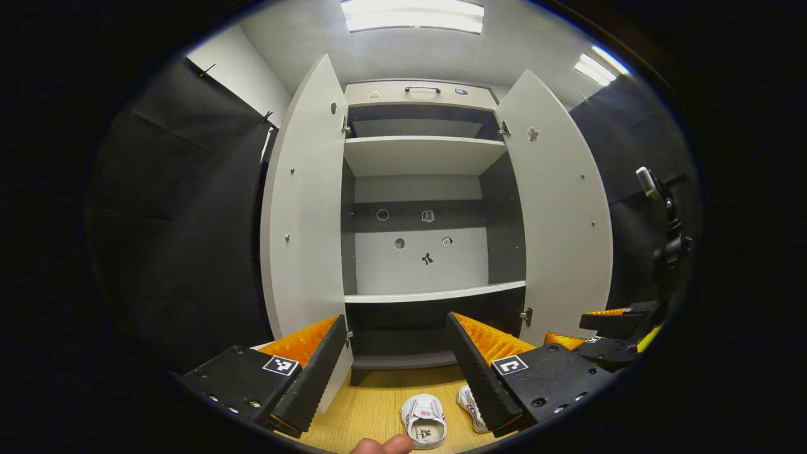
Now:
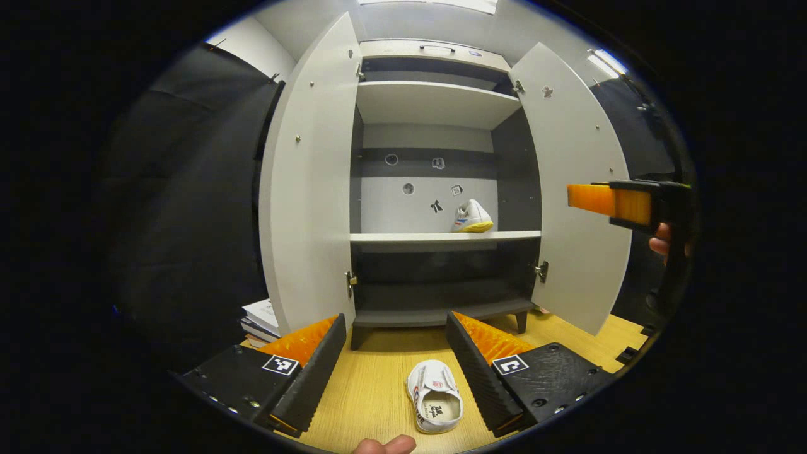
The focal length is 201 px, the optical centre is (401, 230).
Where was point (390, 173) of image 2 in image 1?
[382, 229]
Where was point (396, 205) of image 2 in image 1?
[389, 260]
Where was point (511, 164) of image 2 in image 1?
[499, 210]
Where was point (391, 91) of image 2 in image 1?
[378, 147]
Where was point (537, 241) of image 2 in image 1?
[522, 290]
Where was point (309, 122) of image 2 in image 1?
[295, 212]
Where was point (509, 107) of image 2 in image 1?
[495, 152]
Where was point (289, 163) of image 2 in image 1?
[283, 261]
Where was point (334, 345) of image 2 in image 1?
on the gripper
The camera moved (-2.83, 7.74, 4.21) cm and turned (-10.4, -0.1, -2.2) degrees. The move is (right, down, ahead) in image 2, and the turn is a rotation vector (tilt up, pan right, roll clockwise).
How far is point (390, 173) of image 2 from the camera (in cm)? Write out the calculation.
Same point in image 1: (382, 229)
Lens distortion: too large to triangulate
Depth by eye ≈ 69.1 cm
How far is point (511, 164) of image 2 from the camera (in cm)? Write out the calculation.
Same point in image 1: (499, 210)
Lens distortion: too large to triangulate
Depth by eye ≈ 57.0 cm
